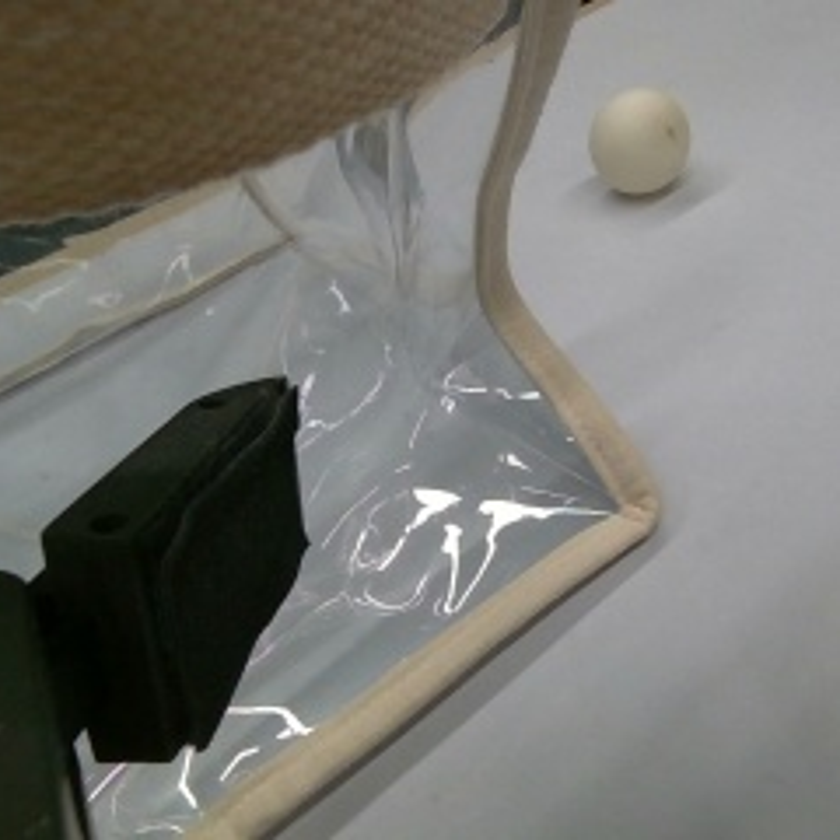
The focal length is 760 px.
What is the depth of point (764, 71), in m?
0.385
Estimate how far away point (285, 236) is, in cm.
34.8
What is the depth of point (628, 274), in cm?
27.4
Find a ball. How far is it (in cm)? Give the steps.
Location: (642, 145)
Opposite edges: (640, 89), (640, 197)
Span in the image = 197 - 89 = 108 px
Real span ≈ 4.0 cm
Depth = focal length × real span / span in the image = 760 × 4.0 / 108 = 28.1 cm
